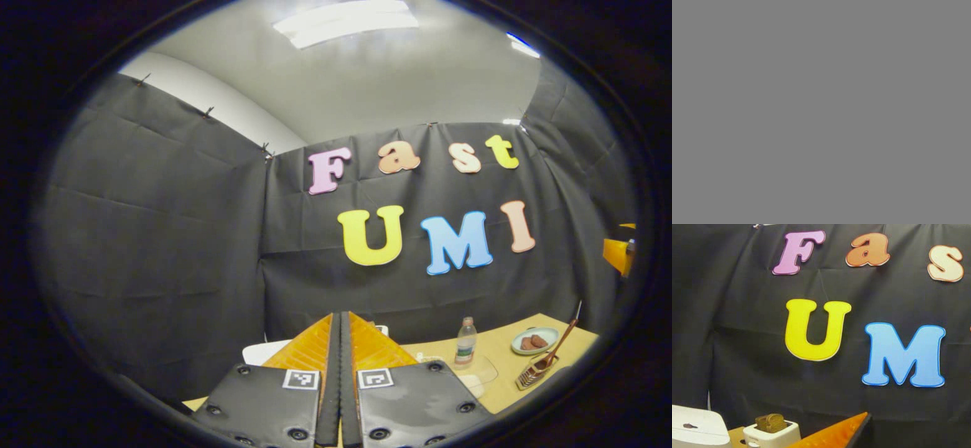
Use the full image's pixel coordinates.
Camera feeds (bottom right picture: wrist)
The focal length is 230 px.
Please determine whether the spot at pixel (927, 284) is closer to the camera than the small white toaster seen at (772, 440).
No.

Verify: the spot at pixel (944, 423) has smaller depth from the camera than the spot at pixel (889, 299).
Yes.

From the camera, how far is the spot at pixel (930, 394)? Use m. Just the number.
0.799

